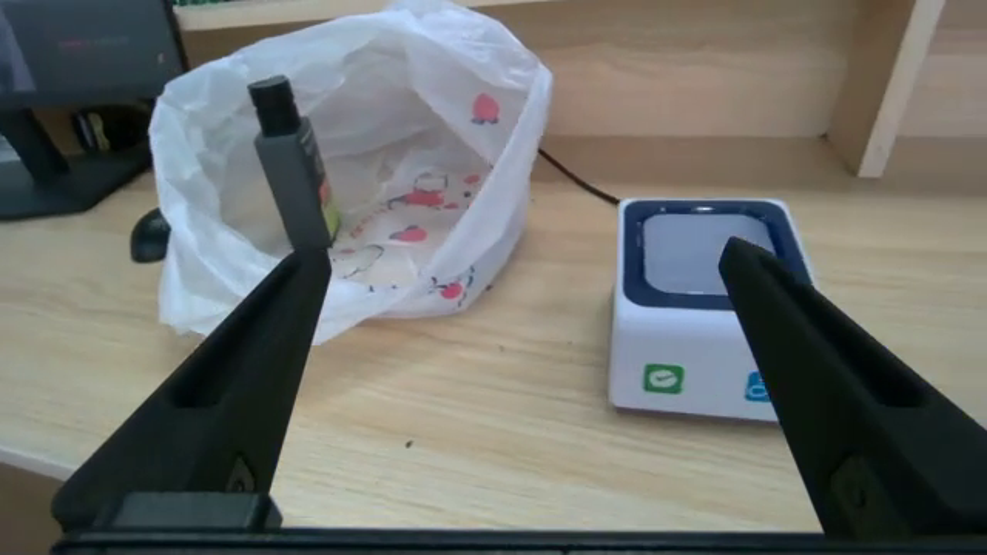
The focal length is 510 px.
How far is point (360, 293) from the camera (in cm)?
34.5
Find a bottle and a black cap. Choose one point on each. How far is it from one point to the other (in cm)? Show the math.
Bottle: pixel (286, 145), depth: about 38.6 cm
Black cap: pixel (272, 94), depth: about 38.1 cm
Gap across the image: about 3.8 cm
Depth gap = 38.6 - 38.1 = 0.5 cm
Distance = sqrt(gap across the image^2 + depth gap^2) = sqrt(3.8^2 + 0.5^2) = 3.8 cm
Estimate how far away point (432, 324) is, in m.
0.336
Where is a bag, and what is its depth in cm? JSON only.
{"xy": [423, 87], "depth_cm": 43.8}
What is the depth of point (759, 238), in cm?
26.7
